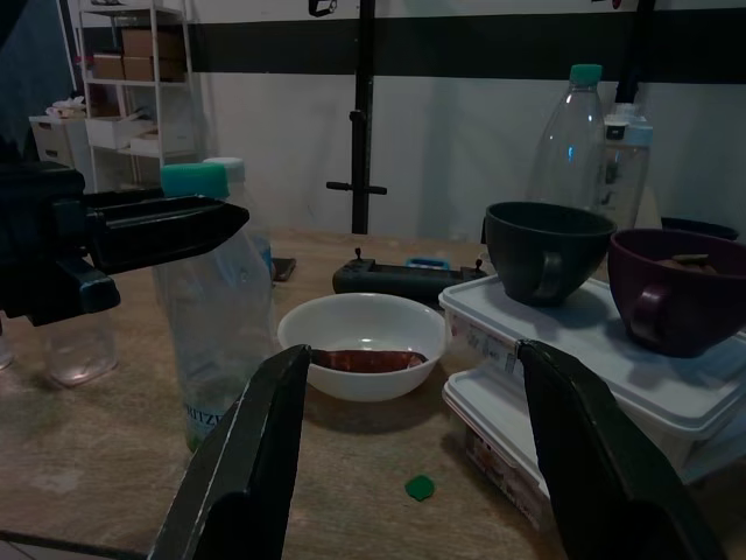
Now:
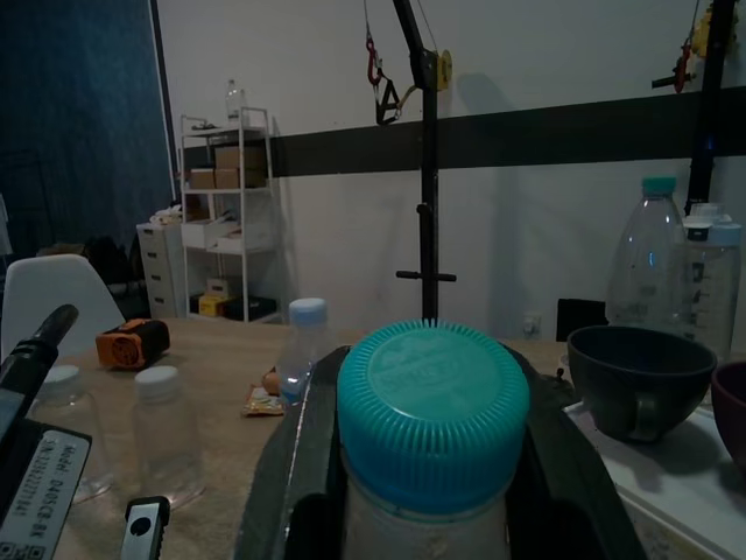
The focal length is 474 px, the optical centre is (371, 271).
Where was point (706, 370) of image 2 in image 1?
[607, 233]
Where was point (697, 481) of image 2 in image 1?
[587, 332]
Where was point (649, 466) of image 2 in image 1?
[549, 322]
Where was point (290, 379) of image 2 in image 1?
hidden
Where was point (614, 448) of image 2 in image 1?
[520, 309]
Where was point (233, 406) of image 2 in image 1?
[148, 293]
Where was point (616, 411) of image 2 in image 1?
[525, 274]
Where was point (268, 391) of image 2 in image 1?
hidden
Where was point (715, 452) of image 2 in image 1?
[605, 311]
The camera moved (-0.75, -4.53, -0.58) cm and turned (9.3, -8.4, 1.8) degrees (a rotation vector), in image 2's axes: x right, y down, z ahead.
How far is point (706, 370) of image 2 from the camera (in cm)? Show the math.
In image 1: (607, 233)
Lens distortion: small
Without the rotation = (607, 233) rotated by (-9.3, 8.4, -1.8) degrees = (701, 301)
Shift in y = 301 - 370 = -69 px
Pixels from centre = 301 - 271 = 30 px
Depth = (focal length * move down - pixels from centre * move ahead) / shift = (474 * (-4.53) - 30 * (-0.58)) / (-69) = (-2147.22 - (-17.4)) / (-69) = -2129.82 / (-69) = 30.9 cm
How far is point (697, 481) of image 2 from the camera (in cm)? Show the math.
In image 1: (587, 332)
Lens distortion: small
Without the rotation = (587, 332) rotated by (-9.3, 8.4, -1.8) degrees = (691, 413)
Shift in y = 413 - 481 = -68 px
Pixels from centre = 413 - 271 = 142 px
Depth = (focal length * move down - pixels from centre * move ahead) / shift = (474 * (-4.53) - 142 * (-0.58)) / (-68) = (-2147.22 - (-82.36)) / (-68) = -2064.86 / (-68) = 30.4 cm
